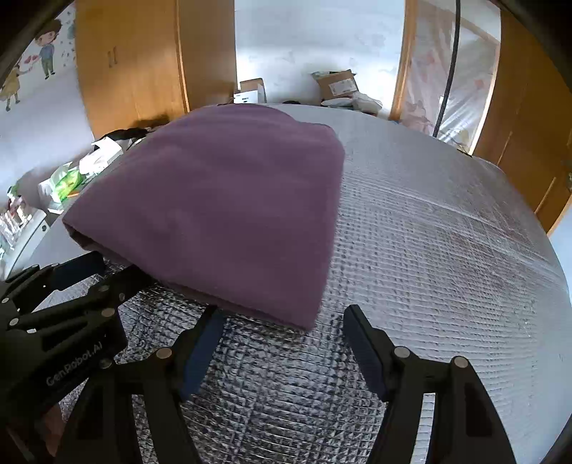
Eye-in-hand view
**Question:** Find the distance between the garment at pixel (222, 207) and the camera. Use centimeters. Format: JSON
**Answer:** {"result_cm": 11.6}

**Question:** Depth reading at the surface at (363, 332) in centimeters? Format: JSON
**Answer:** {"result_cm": 8.7}

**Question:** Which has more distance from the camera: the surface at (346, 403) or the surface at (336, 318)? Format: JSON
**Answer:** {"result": "surface at (336, 318)"}

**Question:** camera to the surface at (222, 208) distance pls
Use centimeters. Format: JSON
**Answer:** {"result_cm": 11.6}

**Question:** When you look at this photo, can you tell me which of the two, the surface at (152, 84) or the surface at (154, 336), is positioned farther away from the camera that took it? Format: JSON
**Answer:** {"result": "surface at (152, 84)"}

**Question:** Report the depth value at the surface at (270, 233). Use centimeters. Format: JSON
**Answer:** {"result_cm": 11.0}

